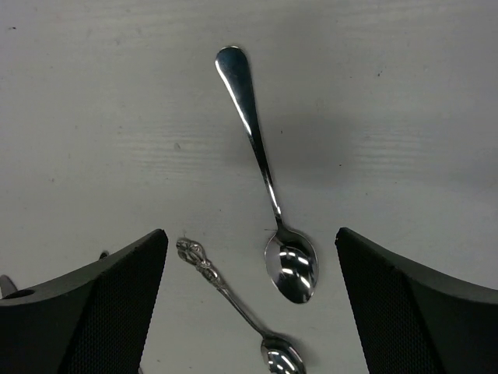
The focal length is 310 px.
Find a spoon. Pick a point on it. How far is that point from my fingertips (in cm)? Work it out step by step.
Where the fingertips would meet: at (252, 228), depth ≈ 14.9 cm
Spoon: at (291, 260), depth ≈ 20.0 cm
Forward = object depth - fingertip depth = 20.0 - 14.9 = 5.1 cm
Right of the fingertips ≈ 2.5 cm
Down from the fingertips ≈ 2.7 cm
Straight-line distance = sqrt(forward^2 + right^2 + down^2) = sqrt(5.1^2 + 2.5^2 + 2.7^2) = 6.3 cm
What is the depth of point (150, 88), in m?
0.176
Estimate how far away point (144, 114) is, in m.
0.184
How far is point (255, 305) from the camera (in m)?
0.243
